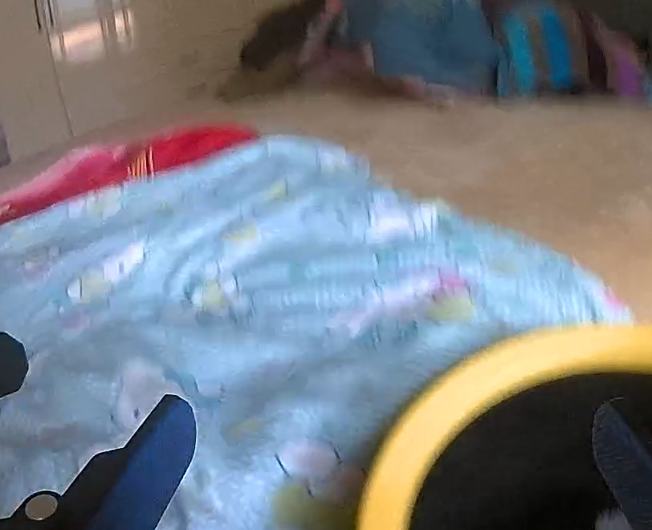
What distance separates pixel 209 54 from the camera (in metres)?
2.813

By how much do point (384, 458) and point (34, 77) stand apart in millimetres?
3013

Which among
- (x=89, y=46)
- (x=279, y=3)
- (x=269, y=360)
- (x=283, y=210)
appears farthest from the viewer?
(x=279, y=3)

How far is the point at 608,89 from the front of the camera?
951mm

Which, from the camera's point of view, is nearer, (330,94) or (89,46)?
(330,94)

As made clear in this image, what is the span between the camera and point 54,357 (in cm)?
39.8

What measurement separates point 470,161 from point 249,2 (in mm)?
2648

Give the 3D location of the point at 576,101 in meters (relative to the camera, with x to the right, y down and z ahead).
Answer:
(0.569, -0.383, 0.987)

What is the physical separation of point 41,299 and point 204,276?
0.202 m

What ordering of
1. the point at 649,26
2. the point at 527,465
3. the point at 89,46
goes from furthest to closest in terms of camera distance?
the point at 89,46 → the point at 649,26 → the point at 527,465

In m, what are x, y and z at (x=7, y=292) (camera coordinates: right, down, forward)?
(-0.357, 0.030, 0.465)

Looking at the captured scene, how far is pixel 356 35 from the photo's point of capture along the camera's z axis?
1.352 meters

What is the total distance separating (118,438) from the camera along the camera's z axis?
0.296 meters

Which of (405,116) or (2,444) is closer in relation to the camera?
(2,444)

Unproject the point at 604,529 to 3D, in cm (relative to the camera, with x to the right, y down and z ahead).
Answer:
(21.1, 21.1, 30.1)

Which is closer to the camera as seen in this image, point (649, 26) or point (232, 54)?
point (649, 26)

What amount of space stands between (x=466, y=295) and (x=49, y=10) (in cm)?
296.2

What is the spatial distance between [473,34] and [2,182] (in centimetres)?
146.5

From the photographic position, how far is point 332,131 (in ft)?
3.384

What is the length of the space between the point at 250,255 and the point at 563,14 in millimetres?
1044

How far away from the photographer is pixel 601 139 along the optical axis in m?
0.726

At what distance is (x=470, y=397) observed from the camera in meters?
0.262

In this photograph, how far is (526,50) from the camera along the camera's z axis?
1023 mm
